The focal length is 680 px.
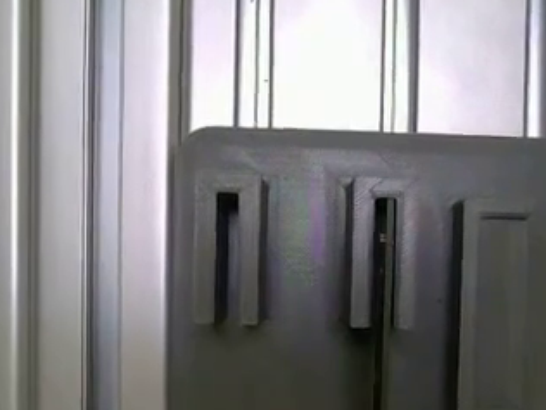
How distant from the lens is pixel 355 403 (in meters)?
0.173

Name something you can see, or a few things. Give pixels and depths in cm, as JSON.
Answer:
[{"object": "light grey post", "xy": [361, 274], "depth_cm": 15.9}]

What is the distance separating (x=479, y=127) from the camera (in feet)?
0.611

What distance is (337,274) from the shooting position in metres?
0.177

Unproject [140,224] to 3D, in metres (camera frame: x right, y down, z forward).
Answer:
(-0.035, 0.006, 0.186)

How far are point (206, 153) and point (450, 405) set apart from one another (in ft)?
0.302

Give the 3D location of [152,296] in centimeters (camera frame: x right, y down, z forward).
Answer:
(-3.2, 2.5, 18.4)

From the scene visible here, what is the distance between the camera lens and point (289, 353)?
0.577ft

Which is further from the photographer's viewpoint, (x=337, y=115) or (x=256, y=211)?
(x=337, y=115)

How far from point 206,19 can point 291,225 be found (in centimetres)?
6.1

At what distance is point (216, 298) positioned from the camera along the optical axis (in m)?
0.159

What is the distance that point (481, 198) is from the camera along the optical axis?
17.5 cm

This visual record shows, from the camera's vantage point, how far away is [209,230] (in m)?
0.159

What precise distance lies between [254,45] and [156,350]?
87 millimetres

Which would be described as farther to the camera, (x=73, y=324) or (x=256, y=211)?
(x=73, y=324)

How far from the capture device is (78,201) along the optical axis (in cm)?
18.8
